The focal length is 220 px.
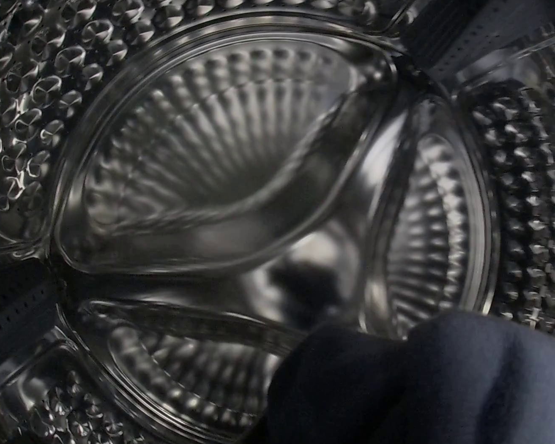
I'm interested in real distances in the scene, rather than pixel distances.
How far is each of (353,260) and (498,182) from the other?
216 mm

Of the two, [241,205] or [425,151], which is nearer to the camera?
[241,205]

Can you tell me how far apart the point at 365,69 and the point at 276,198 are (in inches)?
6.80

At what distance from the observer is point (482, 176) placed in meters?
0.20

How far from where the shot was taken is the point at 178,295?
17.7cm

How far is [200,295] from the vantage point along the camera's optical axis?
0.17m

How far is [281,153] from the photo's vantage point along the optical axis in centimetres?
16.6

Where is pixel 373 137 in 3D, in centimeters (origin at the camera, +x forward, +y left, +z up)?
(17.6, -7.9, 7.6)

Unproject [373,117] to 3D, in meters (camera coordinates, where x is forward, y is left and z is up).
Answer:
(0.181, -0.082, 0.098)

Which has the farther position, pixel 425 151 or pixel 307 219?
pixel 425 151

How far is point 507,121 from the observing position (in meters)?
0.14

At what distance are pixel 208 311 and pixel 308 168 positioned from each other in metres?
0.14

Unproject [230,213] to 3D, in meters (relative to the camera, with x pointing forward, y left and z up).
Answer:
(0.169, 0.036, 0.006)

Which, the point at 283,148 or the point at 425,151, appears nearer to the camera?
the point at 283,148

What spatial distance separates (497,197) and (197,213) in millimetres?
322

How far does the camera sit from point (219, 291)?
173 millimetres

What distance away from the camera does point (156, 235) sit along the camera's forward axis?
0.18 meters

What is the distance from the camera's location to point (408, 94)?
0.19m

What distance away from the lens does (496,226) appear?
0.18 metres

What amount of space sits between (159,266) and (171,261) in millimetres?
14

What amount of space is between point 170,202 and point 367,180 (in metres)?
0.16
